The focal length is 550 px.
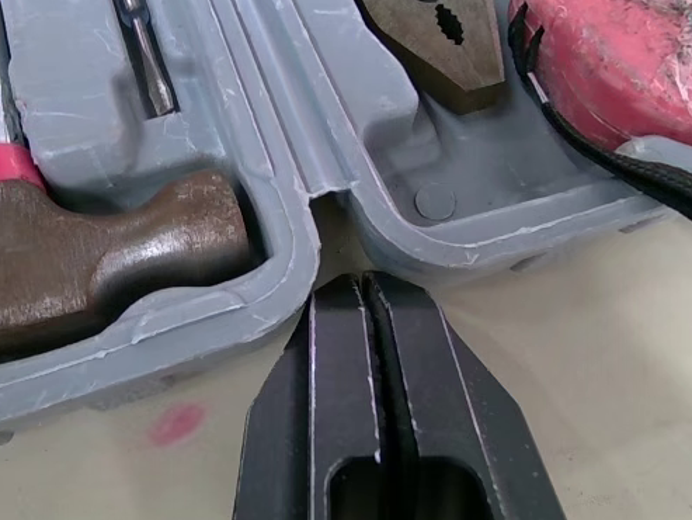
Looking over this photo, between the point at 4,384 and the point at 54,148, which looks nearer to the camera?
the point at 4,384

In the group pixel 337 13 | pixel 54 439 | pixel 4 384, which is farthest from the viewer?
pixel 337 13

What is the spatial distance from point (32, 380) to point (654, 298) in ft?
0.371

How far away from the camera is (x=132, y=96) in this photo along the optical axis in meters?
0.097

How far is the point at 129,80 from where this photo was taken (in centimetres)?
9.7

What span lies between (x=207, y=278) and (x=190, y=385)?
0.076 ft

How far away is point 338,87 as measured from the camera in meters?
0.100

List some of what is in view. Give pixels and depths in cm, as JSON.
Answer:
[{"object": "tape measure", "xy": [651, 28], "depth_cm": 11.1}, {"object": "hammer", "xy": [42, 267], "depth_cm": 8.0}]

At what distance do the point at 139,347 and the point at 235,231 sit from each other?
2.3cm

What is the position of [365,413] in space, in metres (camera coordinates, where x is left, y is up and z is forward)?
(-0.002, -0.017, 0.062)

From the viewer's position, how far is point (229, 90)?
95 millimetres

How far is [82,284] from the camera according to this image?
0.266 ft

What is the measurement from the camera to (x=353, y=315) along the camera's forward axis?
0.083 m

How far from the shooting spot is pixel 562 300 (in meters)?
0.110

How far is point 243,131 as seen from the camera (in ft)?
0.303

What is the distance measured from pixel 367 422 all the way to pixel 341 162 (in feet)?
0.154

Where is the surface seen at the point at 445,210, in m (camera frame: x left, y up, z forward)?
(-0.018, 0.009, 0.104)

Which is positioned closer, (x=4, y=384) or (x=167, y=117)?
(x=4, y=384)
